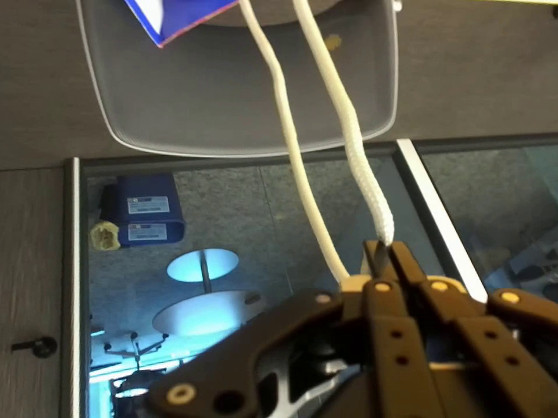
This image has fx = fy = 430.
Please report the distance between the lens and the spot at pixel [538, 46]. -> 2.46 m
Report the point-to-point distance between the spot at pixel [57, 53] and the spot at pixel [538, 46]. -> 2.56 m
Estimate the distance from the camera to the spot at pixel [439, 262]. -> 2.38 m
How far is the spot at pixel [186, 270] from where the picture was taken? -> 3.75 m
Estimate the true distance between the spot at pixel [186, 270] and the spot at pixel [439, 262]. -> 2.20 m
What is the true 3D distance from the spot at pixel [424, 24] to the spot at pixel [139, 241]? -> 1.95 m
